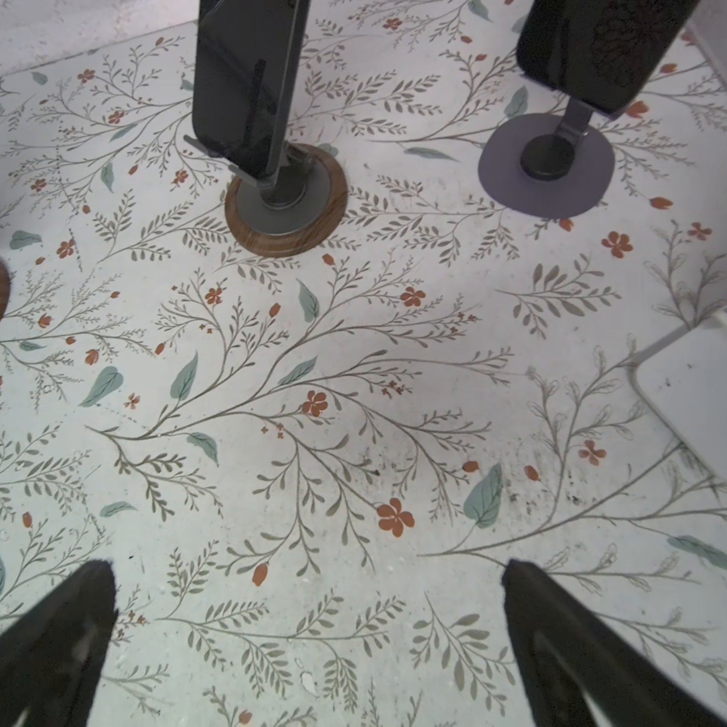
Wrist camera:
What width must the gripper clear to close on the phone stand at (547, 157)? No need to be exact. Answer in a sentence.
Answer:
From the image, the width of the phone stand at (547, 157) is estimated at 9 centimetres.
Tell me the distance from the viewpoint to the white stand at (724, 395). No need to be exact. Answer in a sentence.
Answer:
Along the camera's viewing axis, the white stand at (724, 395) is 21 centimetres out.
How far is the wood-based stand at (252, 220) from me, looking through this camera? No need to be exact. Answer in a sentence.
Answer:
By my estimate, the wood-based stand at (252, 220) is 30 centimetres from the camera.
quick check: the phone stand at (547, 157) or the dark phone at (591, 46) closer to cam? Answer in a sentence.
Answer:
Looking at the phone stand at (547, 157) and the dark phone at (591, 46), what sits nearer the lens is the dark phone.
